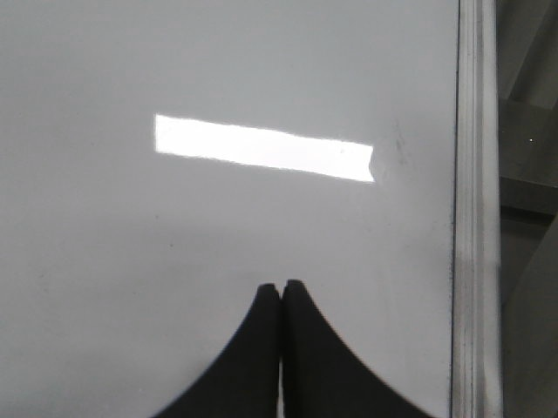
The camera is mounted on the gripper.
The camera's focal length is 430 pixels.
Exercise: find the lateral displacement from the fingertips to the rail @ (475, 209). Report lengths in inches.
3.3 inches to the right.
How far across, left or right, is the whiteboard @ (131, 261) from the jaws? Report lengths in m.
0.057 metres to the left.
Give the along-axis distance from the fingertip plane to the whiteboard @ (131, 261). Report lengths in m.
0.045 metres.
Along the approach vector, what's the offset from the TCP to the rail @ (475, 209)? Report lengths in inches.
2.9 inches.
